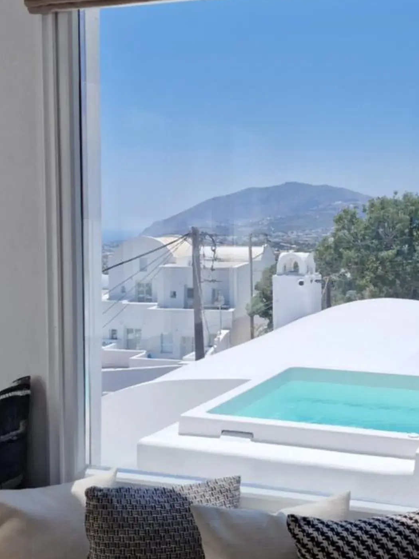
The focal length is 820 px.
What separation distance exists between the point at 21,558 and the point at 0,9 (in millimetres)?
1451

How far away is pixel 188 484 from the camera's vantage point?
6.96 feet

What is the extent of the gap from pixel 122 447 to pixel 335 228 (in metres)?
0.87

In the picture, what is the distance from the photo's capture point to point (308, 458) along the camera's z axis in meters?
2.10

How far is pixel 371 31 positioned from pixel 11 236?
1135 millimetres

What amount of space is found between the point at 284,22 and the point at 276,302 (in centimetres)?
73

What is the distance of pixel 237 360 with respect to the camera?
221cm

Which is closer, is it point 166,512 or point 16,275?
point 166,512

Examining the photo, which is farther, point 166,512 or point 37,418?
point 37,418

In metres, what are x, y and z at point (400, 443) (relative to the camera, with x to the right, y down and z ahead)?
(0.47, 0.40, 2.01)

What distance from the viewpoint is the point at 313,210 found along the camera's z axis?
2.09 metres

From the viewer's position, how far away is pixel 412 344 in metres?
1.99

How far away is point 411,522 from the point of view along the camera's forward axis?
5.84 feet

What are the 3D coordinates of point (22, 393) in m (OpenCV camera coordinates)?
(-0.51, 0.31, 2.29)

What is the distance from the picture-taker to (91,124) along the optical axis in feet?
7.52

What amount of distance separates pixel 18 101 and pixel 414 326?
1243 millimetres

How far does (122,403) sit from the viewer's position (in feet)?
7.71

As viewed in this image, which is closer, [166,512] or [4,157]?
[166,512]

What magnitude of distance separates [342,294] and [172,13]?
887mm

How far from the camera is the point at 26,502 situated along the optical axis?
2.07 metres

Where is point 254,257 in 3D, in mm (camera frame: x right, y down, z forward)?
(120, -60, 2176)
